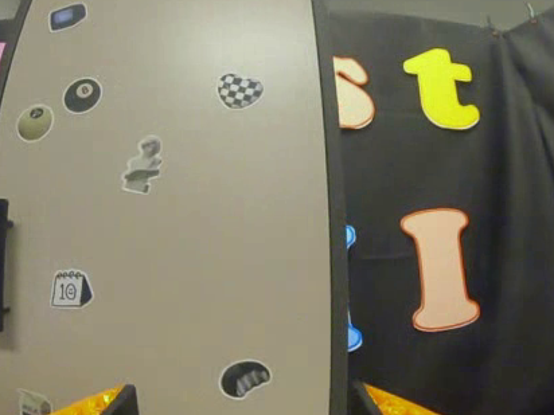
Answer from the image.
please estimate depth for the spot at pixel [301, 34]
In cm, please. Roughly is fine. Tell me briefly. Roughly 43 cm from the viewpoint.
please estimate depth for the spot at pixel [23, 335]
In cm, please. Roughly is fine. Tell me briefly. Roughly 36 cm from the viewpoint.
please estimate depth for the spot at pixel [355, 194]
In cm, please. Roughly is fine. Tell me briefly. Roughly 96 cm from the viewpoint.
